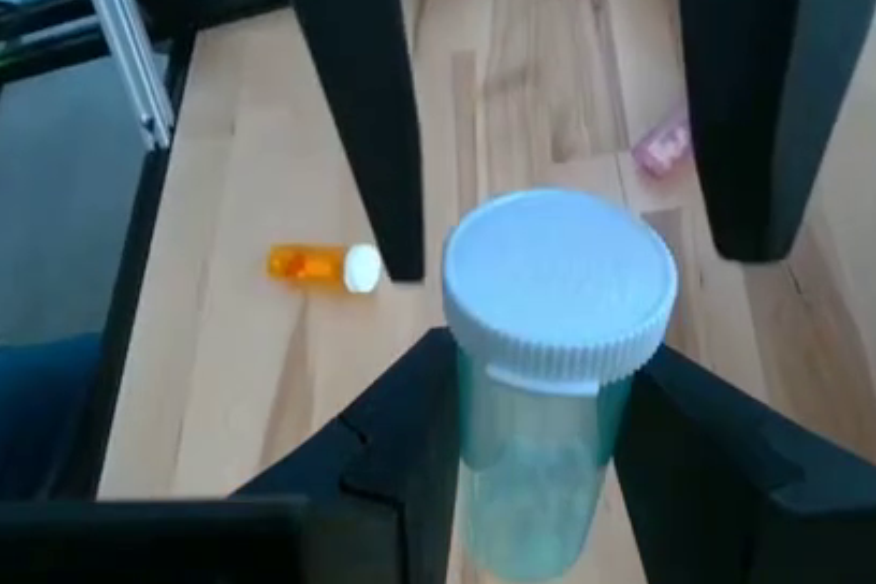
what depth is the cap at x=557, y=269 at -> 8.3 cm.
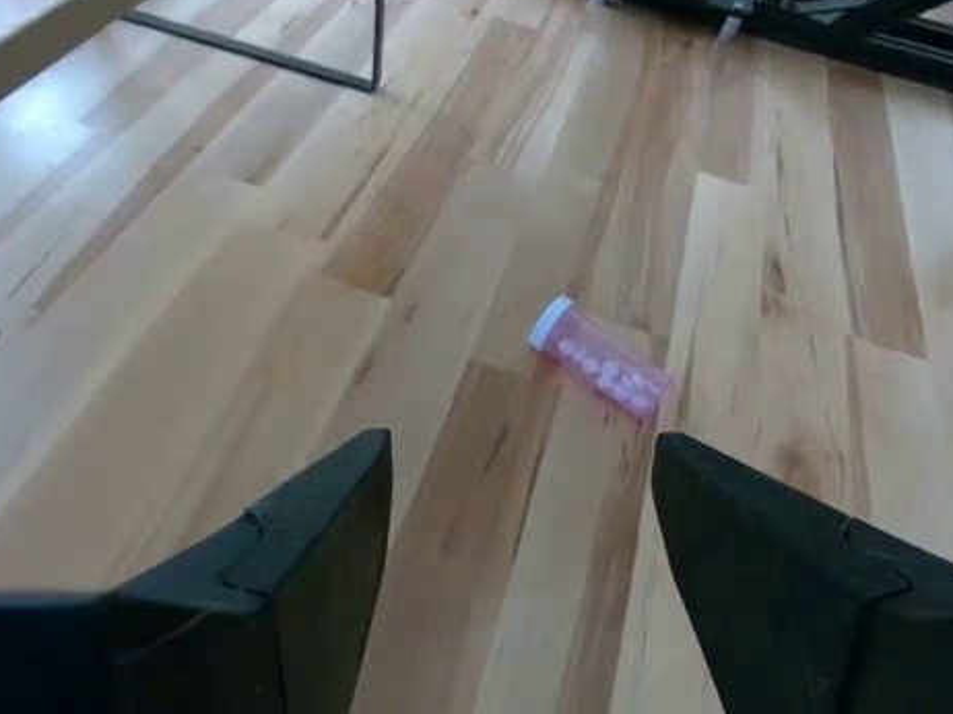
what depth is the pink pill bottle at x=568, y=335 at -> 29.8 cm.
